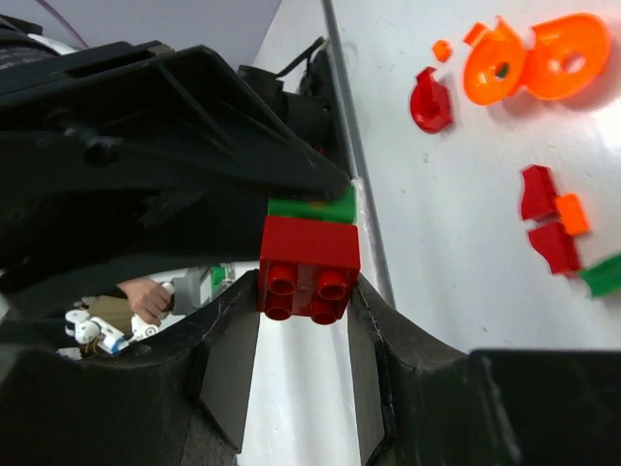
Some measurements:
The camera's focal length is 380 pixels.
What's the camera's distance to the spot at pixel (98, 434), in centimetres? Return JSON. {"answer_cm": 4.5}
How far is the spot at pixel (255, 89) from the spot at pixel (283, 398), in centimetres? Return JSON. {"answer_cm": 47.3}
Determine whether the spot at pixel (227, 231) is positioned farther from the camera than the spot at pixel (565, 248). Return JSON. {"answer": false}
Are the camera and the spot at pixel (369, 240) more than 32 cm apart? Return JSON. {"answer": true}
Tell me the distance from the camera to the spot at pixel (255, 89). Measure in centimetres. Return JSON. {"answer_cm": 40.3}
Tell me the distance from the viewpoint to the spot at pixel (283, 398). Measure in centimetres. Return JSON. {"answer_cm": 61.7}
